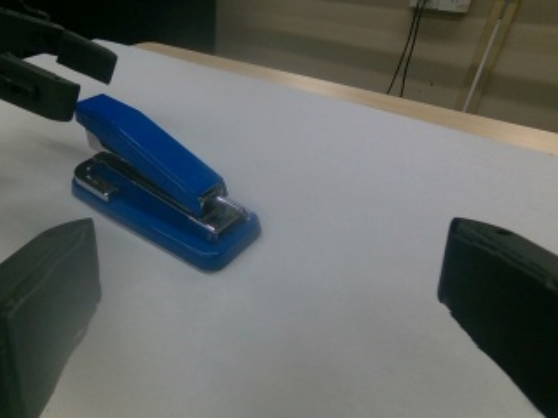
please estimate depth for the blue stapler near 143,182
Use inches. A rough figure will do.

9 in

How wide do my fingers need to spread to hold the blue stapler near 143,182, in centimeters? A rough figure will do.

6 cm

